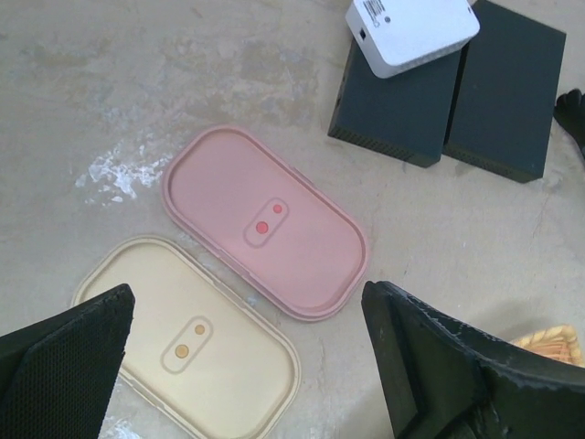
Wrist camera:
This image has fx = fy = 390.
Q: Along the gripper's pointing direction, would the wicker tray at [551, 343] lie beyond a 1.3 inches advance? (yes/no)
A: yes
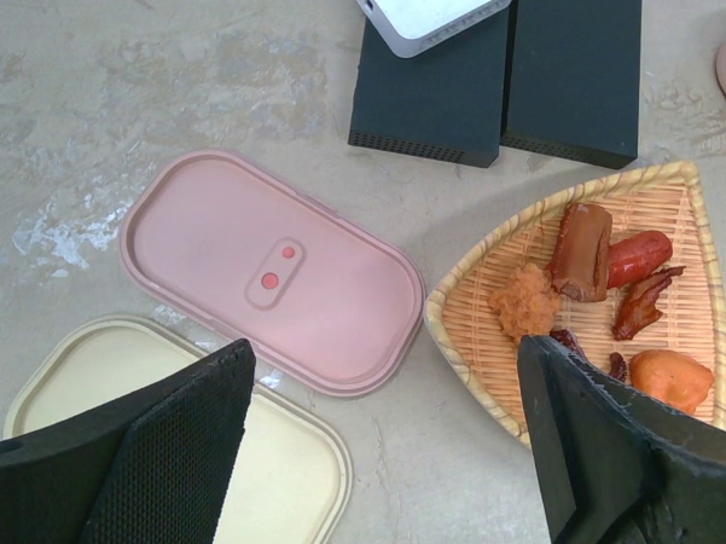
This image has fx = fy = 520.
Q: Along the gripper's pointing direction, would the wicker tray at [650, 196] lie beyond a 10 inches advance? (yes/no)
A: no
